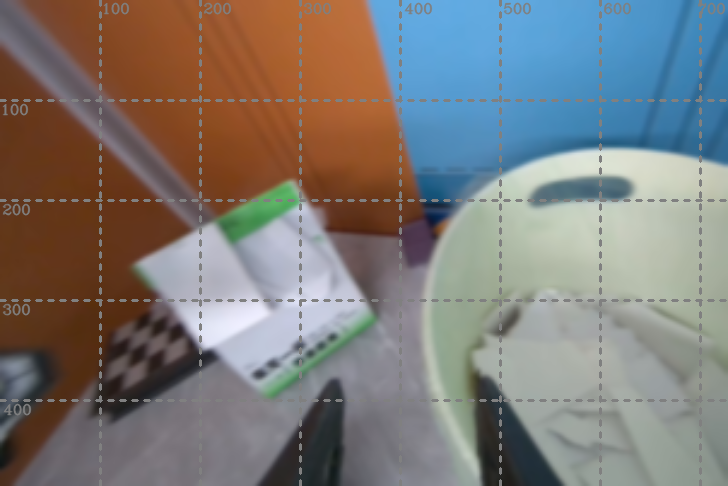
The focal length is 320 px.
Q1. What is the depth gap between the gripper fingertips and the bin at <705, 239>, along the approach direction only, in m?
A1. 0.169 m

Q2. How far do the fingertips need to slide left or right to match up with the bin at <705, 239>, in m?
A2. Right: 0.244 m

